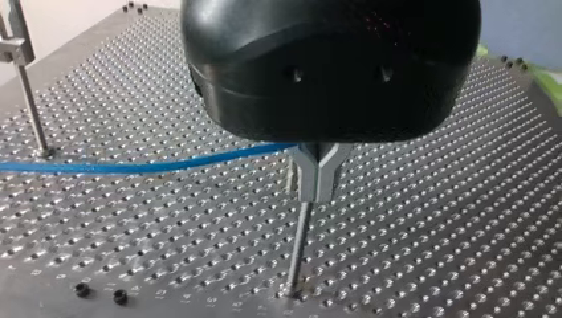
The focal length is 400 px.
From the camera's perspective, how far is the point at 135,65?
0.62m

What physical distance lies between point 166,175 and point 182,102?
156 millimetres

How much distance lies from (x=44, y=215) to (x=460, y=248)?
38.7cm

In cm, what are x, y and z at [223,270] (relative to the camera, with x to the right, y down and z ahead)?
(-5.1, 8.6, 33.8)

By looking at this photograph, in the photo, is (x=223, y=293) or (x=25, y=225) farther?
(x=25, y=225)

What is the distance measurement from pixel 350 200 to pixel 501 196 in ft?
0.58

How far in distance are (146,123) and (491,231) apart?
40.6 cm

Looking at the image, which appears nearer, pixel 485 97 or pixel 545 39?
pixel 485 97

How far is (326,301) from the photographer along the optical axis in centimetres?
32.5

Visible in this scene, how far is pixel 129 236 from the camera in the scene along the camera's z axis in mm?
357

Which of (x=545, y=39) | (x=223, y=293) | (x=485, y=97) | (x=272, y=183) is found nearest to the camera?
(x=223, y=293)

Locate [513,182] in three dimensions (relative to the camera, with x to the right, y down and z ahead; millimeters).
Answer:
(271, 17, 479)

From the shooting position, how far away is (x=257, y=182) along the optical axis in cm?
43.1

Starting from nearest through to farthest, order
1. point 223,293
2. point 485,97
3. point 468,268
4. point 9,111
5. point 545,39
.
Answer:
point 223,293, point 468,268, point 9,111, point 485,97, point 545,39

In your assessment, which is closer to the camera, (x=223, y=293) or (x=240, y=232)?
(x=223, y=293)

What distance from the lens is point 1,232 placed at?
13.62 inches

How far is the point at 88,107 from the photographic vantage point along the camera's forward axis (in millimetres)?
513

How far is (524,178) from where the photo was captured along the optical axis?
1.603 feet

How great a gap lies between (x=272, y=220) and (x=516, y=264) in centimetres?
23.1

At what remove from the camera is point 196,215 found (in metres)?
0.39

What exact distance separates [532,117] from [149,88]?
1.887 feet

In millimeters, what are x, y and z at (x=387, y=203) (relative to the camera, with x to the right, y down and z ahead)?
(109, 37, 424)

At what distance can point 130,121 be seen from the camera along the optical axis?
0.50m
